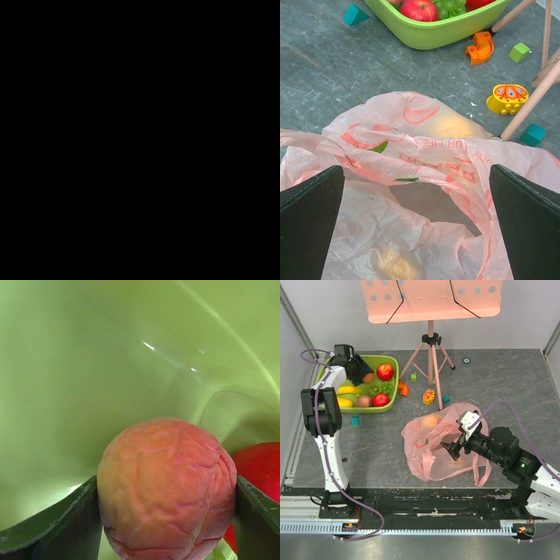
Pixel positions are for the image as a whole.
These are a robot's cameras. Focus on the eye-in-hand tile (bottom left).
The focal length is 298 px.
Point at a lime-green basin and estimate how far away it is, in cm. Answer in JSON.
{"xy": [14, 383], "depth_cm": 12.5}
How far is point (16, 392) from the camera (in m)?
0.13
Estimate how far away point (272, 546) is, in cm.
8.8
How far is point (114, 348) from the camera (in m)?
0.14
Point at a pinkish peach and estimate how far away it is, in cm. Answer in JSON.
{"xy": [165, 486], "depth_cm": 11.0}
